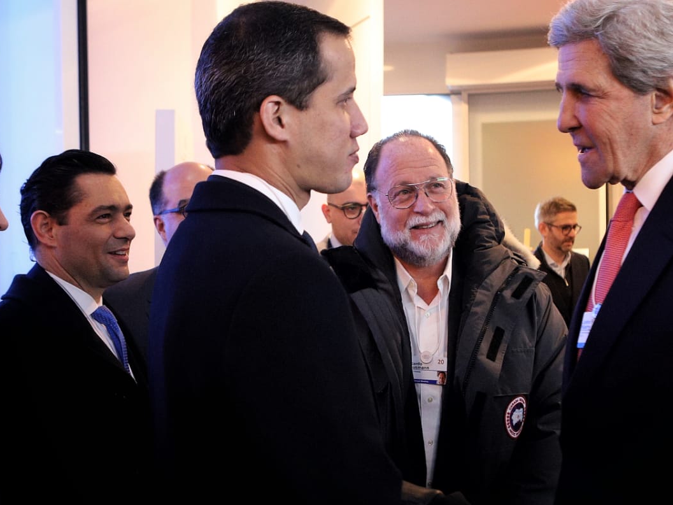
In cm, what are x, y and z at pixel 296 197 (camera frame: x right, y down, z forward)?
(-7, -9, 135)

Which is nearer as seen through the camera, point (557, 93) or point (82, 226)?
point (82, 226)

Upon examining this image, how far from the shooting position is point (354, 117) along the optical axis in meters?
1.40

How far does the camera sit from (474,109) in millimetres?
10185

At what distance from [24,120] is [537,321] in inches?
109

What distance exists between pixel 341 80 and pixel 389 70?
8950 mm

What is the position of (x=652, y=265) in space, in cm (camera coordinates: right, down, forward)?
(52, 2, 133)

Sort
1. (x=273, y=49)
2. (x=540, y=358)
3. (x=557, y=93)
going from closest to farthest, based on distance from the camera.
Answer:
(x=273, y=49), (x=540, y=358), (x=557, y=93)

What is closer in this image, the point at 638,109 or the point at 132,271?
the point at 638,109

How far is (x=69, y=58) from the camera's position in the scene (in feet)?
11.2

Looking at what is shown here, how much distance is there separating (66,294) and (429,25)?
773 cm

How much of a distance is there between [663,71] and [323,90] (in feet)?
1.98

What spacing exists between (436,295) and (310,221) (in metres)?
2.83

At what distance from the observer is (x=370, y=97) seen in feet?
16.0

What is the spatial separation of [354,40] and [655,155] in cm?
370

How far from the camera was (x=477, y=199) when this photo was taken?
254 cm

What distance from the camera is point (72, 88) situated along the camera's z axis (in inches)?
137

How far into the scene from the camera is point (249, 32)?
1.29 metres

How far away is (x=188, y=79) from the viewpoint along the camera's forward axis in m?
4.44

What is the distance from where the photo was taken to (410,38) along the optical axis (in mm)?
9773

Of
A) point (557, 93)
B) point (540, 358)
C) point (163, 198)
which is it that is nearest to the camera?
point (540, 358)

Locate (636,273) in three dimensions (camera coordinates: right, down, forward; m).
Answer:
(0.50, 0.03, 1.35)

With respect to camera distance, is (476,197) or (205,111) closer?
(205,111)
